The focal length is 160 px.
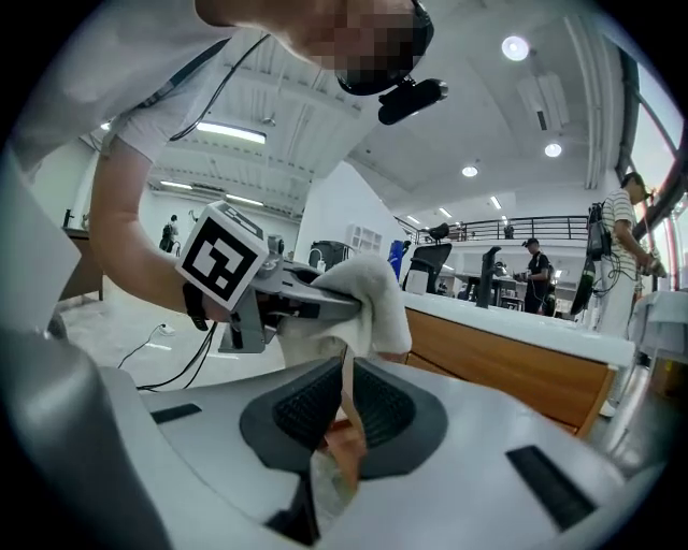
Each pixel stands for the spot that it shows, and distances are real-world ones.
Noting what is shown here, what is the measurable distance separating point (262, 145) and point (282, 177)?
1.587m

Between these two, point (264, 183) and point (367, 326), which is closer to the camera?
point (367, 326)

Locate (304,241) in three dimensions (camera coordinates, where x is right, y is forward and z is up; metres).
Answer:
(-0.948, 3.522, 0.772)

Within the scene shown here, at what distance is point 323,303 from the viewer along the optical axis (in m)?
0.173

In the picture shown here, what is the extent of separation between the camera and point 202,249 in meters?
0.107

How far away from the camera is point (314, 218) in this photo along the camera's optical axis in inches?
144.74

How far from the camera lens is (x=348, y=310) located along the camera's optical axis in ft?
0.629

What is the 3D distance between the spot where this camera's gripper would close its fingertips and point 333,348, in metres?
0.113

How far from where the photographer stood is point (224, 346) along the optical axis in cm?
16.9

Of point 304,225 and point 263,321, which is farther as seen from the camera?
point 304,225

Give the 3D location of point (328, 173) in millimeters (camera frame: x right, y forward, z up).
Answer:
(-424, 3346, 2359)

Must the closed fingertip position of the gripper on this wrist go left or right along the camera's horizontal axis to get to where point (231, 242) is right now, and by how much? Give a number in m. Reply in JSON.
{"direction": "left", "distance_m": 0.086}

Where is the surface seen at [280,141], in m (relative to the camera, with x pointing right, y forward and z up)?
(-1.388, 2.635, 2.795)

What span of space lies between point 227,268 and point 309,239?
367.3 centimetres

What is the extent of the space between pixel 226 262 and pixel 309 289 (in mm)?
88

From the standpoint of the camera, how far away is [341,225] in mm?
4290

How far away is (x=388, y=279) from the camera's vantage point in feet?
0.568

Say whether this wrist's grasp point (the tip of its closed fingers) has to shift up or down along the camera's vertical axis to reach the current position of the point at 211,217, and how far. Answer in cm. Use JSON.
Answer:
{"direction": "up", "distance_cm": 10.0}

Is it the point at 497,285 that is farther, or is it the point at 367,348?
the point at 497,285

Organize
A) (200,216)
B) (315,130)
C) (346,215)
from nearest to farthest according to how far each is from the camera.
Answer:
(200,216)
(315,130)
(346,215)

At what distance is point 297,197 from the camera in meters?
5.795

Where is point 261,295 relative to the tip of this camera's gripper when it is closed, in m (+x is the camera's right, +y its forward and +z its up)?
(-0.078, 0.043, 0.032)

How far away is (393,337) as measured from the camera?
0.567 ft

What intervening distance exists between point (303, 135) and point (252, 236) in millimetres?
3615

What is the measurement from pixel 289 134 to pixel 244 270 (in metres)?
3.725

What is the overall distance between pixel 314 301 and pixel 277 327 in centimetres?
6.7

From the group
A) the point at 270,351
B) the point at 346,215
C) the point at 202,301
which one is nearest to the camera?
the point at 202,301
